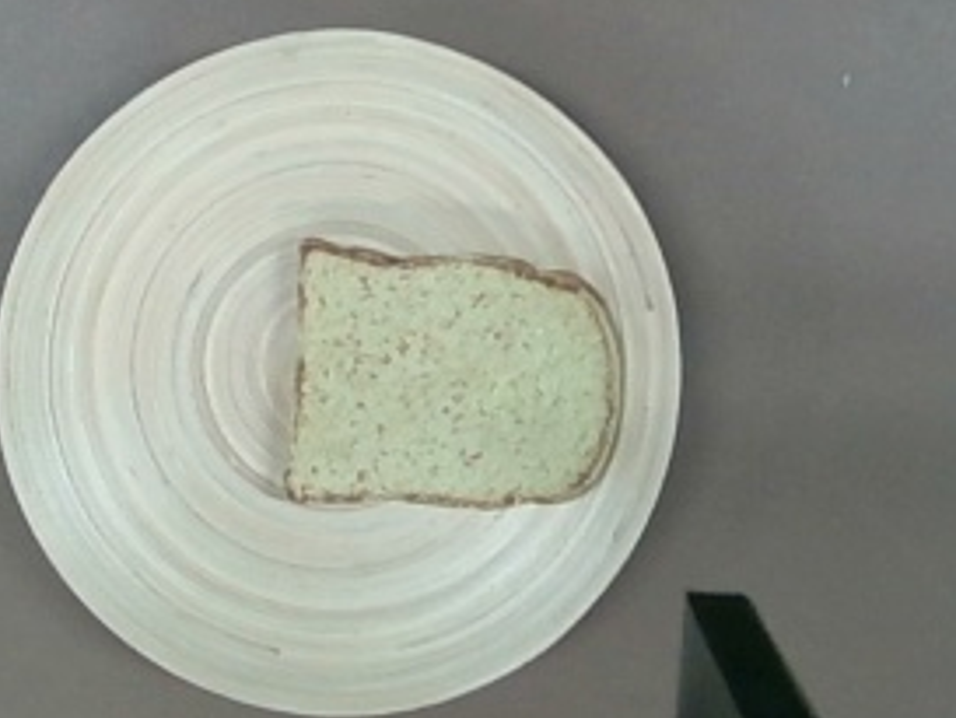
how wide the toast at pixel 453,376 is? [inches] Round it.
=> Looks like 6 in.
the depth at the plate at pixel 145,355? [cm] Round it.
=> Maybe 62 cm.
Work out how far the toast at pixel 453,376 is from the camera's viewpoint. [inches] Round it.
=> 24 in from the camera.
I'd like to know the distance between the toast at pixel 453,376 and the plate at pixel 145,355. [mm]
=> approx 140 mm
